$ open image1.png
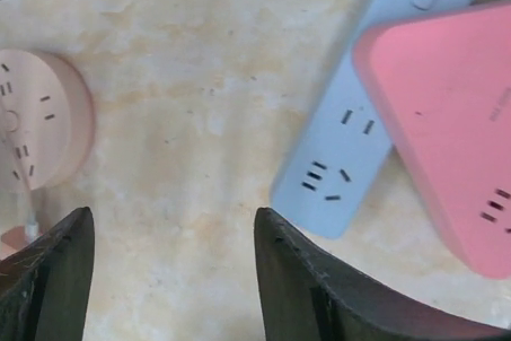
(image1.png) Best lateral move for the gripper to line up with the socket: right.
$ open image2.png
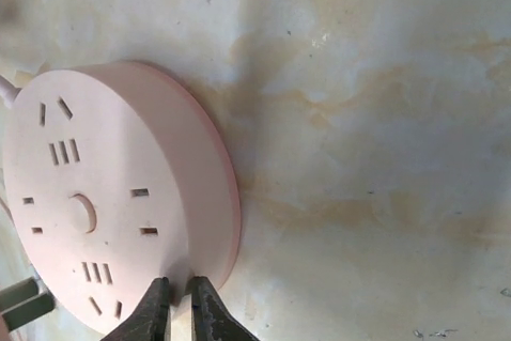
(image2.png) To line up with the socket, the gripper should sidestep left.
